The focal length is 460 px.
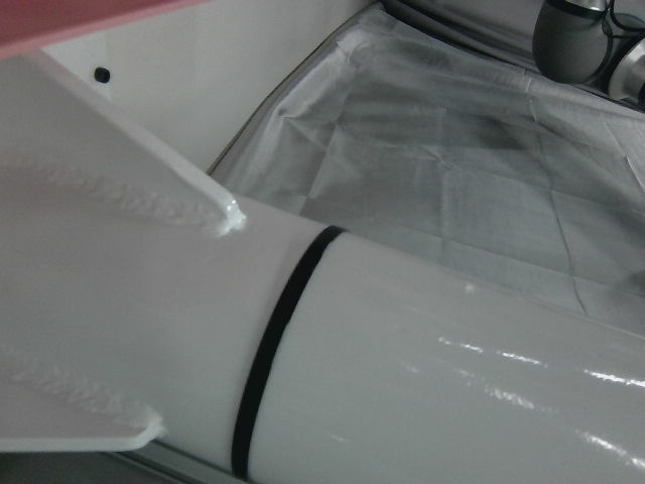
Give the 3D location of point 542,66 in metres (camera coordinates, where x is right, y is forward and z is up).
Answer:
(0.382, 0.811, 0.307)

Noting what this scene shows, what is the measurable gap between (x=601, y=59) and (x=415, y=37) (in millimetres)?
470

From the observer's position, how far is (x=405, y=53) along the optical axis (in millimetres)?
1045

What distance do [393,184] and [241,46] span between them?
28.5cm

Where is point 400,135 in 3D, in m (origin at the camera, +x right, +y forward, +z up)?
(0.131, 0.793, 0.181)

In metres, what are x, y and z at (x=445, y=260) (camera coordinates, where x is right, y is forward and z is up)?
(0.155, 0.593, -0.024)

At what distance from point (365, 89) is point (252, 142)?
0.347 metres

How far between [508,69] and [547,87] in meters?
0.107

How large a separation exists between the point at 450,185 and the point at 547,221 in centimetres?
15.3

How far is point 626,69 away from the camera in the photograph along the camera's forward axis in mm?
767

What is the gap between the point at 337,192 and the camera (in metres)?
0.640

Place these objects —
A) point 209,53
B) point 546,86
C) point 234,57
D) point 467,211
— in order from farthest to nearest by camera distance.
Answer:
1. point 546,86
2. point 467,211
3. point 234,57
4. point 209,53

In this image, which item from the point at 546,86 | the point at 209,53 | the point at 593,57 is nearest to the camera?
the point at 209,53

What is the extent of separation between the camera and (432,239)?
617 millimetres

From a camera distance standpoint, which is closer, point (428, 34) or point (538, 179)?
point (538, 179)

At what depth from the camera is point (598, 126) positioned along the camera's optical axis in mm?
1014

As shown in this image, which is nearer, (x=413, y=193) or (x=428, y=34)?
(x=413, y=193)

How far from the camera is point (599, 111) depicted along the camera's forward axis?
1080 mm

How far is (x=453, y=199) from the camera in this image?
2.271 ft

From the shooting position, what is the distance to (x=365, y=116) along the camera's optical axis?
2.653 feet

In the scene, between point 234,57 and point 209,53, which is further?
point 234,57

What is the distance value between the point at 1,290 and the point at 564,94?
1.236 meters

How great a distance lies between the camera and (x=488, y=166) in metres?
0.785
